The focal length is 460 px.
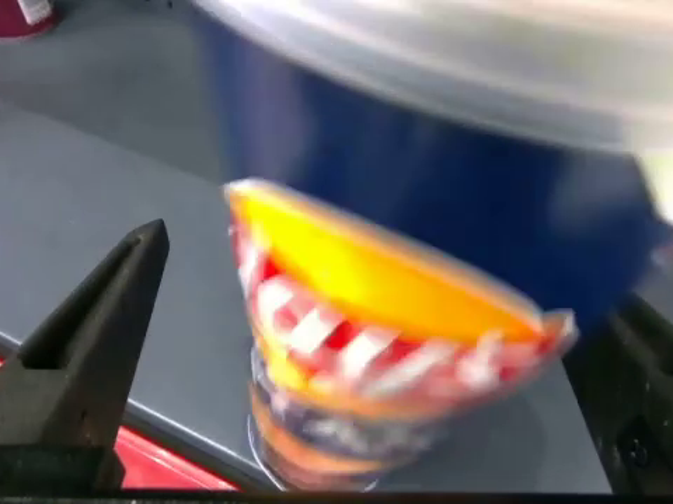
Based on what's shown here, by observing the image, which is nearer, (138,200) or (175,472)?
(175,472)

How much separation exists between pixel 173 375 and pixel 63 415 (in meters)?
0.15

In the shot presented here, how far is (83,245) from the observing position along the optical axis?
247 mm

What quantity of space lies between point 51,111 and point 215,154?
0.406 ft

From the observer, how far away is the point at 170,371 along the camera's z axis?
21.0cm

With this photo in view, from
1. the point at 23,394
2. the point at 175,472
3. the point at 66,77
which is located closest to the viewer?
the point at 23,394

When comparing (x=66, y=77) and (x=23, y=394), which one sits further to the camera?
(x=66, y=77)

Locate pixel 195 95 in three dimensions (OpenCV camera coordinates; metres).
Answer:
(-0.107, -0.118, 0.342)

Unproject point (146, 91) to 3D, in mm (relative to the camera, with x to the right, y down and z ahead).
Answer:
(-143, -121, 337)

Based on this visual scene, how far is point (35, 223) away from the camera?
0.25 meters

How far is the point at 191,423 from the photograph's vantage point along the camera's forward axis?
19.7 cm

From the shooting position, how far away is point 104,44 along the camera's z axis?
36.7 centimetres

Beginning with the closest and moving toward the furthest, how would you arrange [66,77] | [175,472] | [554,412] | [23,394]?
[23,394] → [175,472] → [554,412] → [66,77]

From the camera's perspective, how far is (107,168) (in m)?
0.28

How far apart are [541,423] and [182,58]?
35.9 centimetres

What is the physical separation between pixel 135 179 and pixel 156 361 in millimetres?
127

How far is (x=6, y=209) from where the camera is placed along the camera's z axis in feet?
0.84

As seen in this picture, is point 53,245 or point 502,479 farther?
point 53,245

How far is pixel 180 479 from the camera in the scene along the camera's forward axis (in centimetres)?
18.8

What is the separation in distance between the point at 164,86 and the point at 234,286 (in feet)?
0.64

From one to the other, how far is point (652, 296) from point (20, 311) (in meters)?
0.35

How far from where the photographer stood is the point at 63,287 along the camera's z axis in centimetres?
23.0

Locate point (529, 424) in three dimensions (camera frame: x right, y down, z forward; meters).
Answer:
(0.090, 0.082, 0.222)
